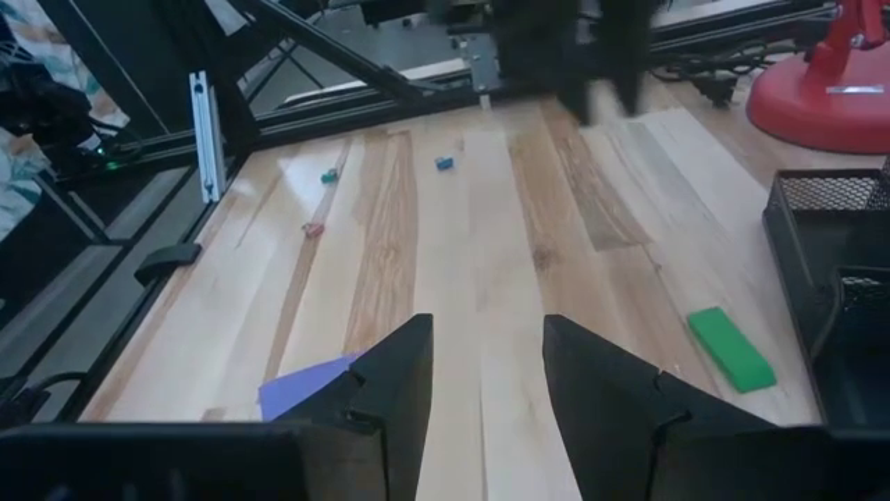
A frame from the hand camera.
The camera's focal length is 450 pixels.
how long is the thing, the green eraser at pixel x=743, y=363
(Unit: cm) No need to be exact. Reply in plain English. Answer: About 5cm.
